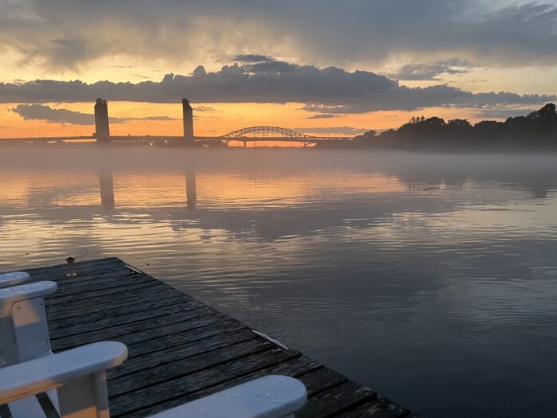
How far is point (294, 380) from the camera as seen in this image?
1512 millimetres

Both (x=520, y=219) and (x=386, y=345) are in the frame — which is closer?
(x=386, y=345)

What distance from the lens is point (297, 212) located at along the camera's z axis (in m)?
22.2

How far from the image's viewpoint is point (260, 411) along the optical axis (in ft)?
4.40

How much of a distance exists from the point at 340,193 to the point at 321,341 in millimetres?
25956

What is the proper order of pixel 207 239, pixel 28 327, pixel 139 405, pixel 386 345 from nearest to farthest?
pixel 28 327 < pixel 139 405 < pixel 386 345 < pixel 207 239

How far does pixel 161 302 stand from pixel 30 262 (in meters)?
8.48

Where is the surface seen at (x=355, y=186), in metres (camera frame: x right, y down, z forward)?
(6.78, -1.97, 38.52)

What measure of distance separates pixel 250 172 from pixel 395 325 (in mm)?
68229

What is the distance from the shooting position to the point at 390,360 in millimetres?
6563

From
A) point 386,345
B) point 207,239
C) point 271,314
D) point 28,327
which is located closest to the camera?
point 28,327

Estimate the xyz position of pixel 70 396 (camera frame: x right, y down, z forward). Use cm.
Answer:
(-78, 71, 162)

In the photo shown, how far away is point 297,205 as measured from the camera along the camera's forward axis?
25.4 metres

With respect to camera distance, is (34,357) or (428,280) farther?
(428,280)

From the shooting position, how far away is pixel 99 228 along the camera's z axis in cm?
1830

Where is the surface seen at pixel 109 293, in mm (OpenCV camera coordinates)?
(-2555, 1275, 6504)

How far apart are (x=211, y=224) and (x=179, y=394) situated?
50.7ft

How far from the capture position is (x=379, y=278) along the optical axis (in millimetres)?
10497

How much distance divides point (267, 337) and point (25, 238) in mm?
14583

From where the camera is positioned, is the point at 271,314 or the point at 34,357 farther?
the point at 271,314

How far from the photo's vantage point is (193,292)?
374 inches

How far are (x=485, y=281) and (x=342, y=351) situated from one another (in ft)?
16.6

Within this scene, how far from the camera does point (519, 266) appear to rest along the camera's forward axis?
11475mm
